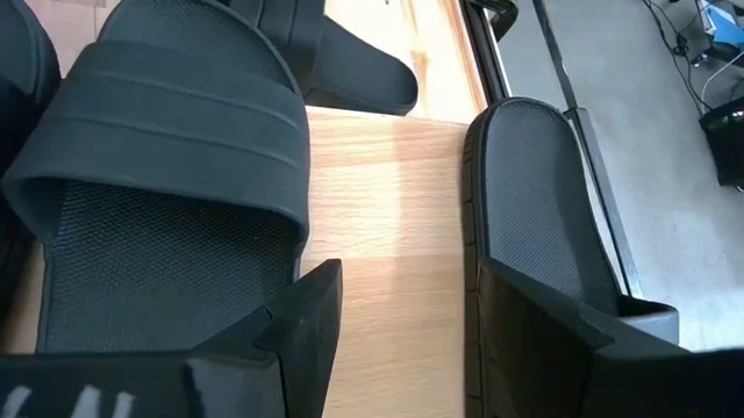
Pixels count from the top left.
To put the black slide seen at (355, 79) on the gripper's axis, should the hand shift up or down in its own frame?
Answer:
up
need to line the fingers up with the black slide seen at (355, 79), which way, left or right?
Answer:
left
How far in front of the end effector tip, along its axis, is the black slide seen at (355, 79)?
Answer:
~31.6 centimeters
